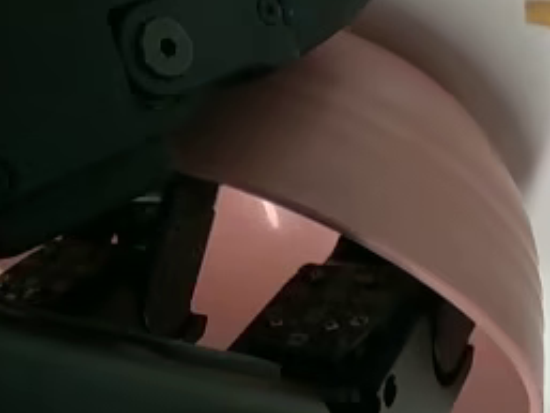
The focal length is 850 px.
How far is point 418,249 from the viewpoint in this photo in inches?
4.74

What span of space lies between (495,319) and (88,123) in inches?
2.64

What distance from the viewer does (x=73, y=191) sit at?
0.099m

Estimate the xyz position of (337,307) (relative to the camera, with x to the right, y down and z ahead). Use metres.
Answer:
(0.009, 0.014, 0.121)

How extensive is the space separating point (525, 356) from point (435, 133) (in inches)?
1.52

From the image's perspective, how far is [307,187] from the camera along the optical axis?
12.0 centimetres

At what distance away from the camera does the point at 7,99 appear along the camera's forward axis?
0.290 feet

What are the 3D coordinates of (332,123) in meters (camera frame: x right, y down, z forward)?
(0.009, -0.013, 0.127)

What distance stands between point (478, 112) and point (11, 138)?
12.2cm

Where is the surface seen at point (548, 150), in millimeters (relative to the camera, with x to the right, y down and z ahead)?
(62, -13, 187)

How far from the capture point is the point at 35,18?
0.090m

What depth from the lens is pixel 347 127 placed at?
0.127 meters

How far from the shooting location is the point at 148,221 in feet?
0.407

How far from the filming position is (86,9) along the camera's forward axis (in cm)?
9.3

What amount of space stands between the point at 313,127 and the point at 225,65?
0.025m

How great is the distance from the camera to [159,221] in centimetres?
12.4
